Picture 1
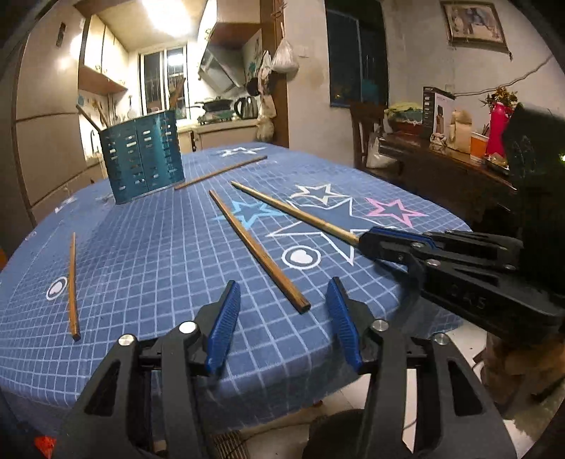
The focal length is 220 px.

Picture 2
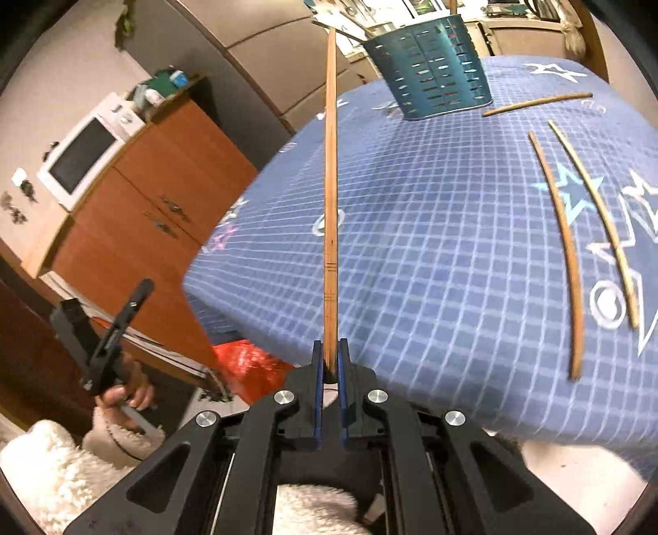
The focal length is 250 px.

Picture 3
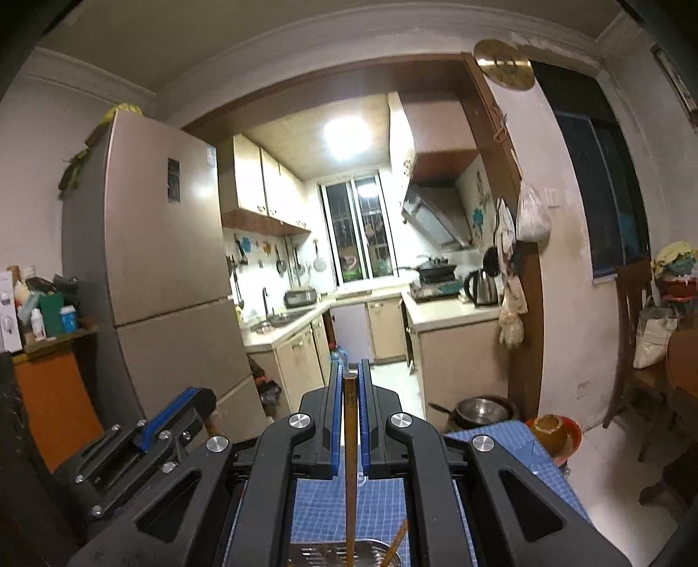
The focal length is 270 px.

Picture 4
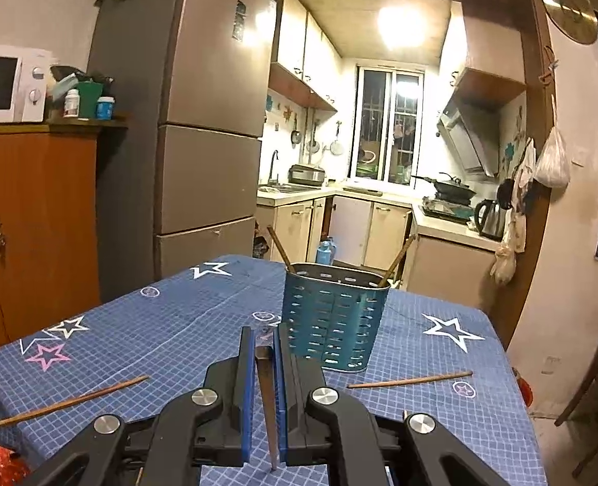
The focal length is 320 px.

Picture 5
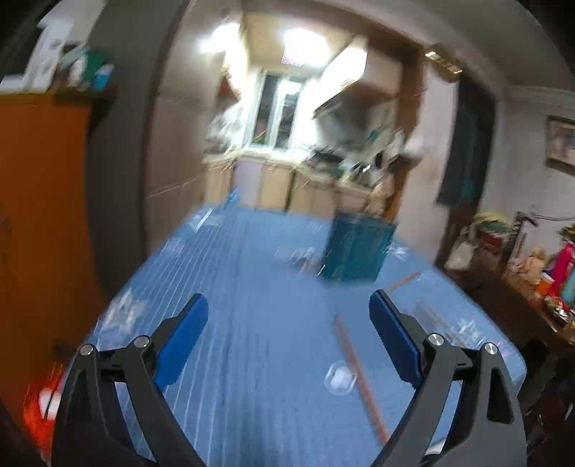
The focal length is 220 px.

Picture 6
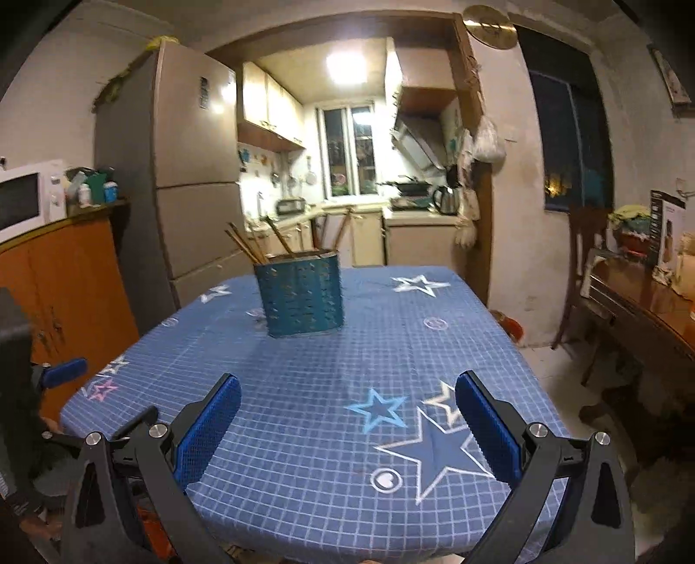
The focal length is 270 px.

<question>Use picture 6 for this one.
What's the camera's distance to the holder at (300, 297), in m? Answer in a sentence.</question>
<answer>It's 0.45 m away.</answer>
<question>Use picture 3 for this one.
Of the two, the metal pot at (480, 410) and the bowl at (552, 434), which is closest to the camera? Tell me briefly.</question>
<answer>The bowl, it seems.</answer>
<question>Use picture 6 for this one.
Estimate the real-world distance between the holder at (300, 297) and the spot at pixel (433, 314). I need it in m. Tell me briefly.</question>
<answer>Estimated: 0.26 m.</answer>
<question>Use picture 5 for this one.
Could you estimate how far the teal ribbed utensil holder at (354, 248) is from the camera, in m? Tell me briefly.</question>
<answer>Roughly 0.41 m from the viewpoint.</answer>
